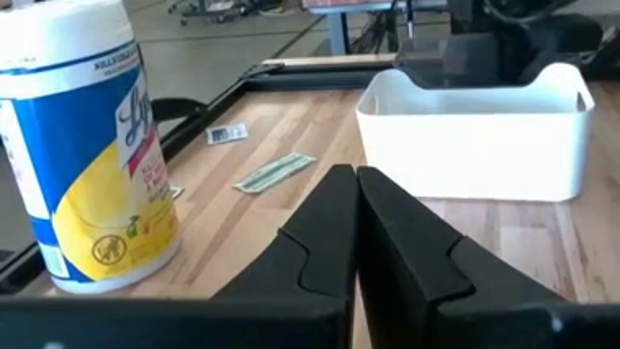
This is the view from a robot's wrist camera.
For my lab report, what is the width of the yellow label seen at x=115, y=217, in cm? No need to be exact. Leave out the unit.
8
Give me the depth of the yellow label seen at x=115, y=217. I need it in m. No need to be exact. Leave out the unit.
0.38
